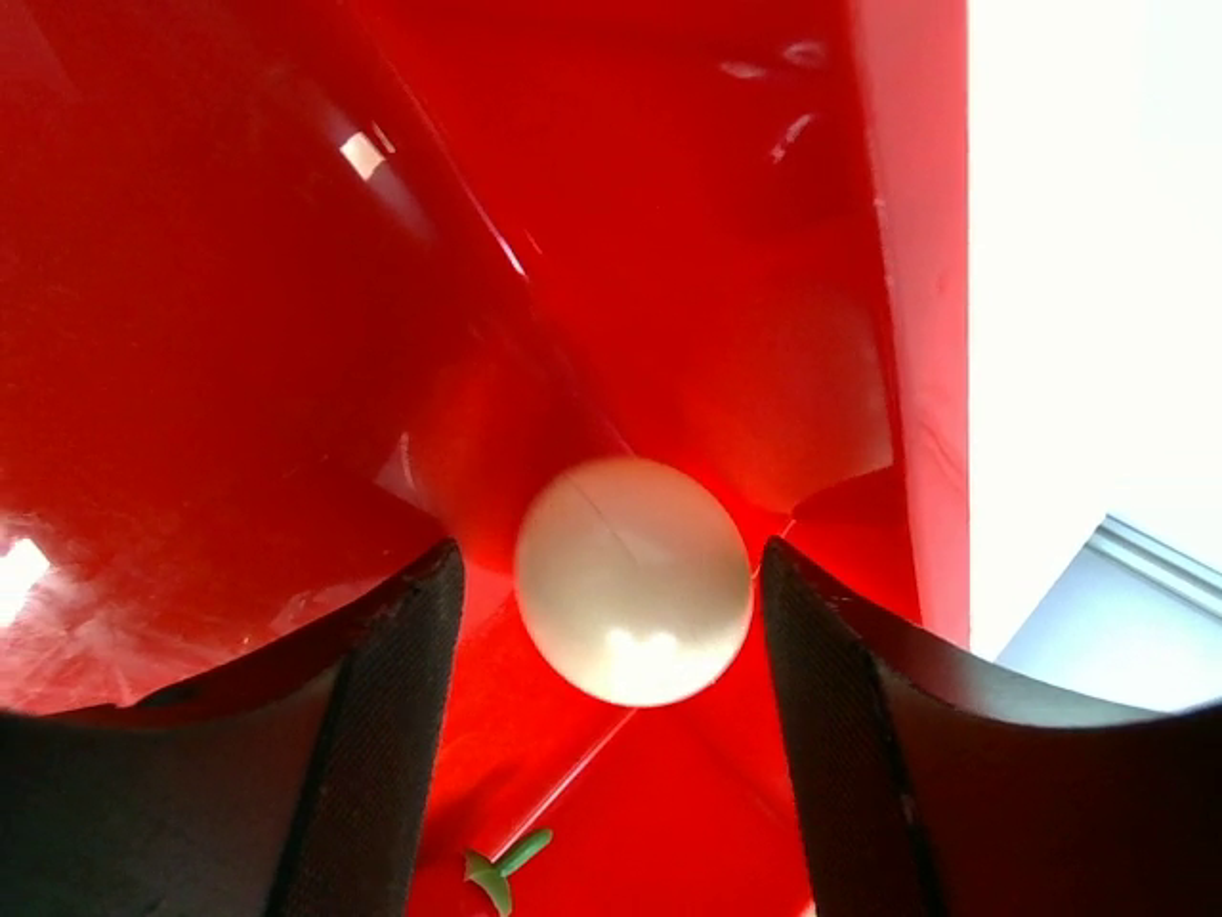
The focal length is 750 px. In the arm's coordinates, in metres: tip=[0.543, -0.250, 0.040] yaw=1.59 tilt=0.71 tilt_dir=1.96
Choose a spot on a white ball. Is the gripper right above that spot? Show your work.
White ball: at (631, 604)
Where the gripper would land: (608, 553)
Error right in the picture ≈ -0.005 m, after correcting for the viewing angle (in raw pixels, the point is right of the landing spot)
Error up in the picture ≈ 0.000 m
Picture right, in the arm's axes = (cos(yaw), sin(yaw)) = (cos(1.59), sin(1.59)) = (-0.019, 1.000)
Picture up, in the arm's axes = (-sin(yaw), cos(yaw)) = (-1.000, -0.019)
Move = error right × picture right + error up × picture up = -0.005 × (-0.019, 1.000) + 0.000 × (-1.000, -0.019) = (0.000, -0.005) m
New position = tip + move = (0.543, -0.250) + (0.000, -0.005) = (0.543, -0.255) m
Length of the move = √(0.000² + (-0.005)²) = 0.005 m
Lined up (within 0.02 m)? 0.005 < 0.02, so yes
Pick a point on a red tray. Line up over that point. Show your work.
Red tray: at (231, 287)
Where the gripper would land: (608, 553)
Error right in the picture ≈ -0.048 m
Error up in the picture ≈ 0.063 m
Picture right, in the arm's axes = (cos(yaw), sin(yaw)) = (cos(1.59), sin(1.59)) = (-0.019, 1.000)
Picture up, in the arm's axes = (-sin(yaw), cos(yaw)) = (-1.000, -0.019)
Move = error right × picture right + error up × picture up = -0.048 × (-0.019, 1.000) + 0.063 × (-1.000, -0.019) = (-0.062, -0.049) m
New position = tip + move = (0.543, -0.250) + (-0.062, -0.049) = (0.481, -0.299) m
Length of the move = √((-0.062)² + (-0.049)²) = 0.079 m
Already lined up (within 0.02 m)? 0.079 ≥ 0.02, so no
